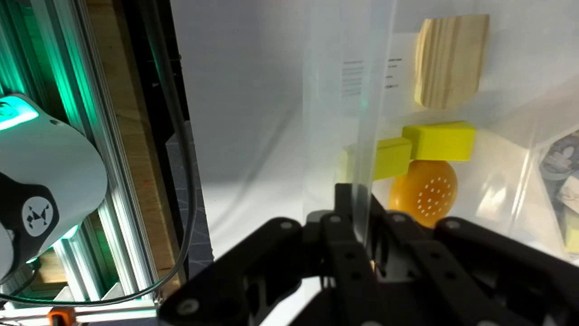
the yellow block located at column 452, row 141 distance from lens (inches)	9.9
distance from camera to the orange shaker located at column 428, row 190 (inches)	10.0
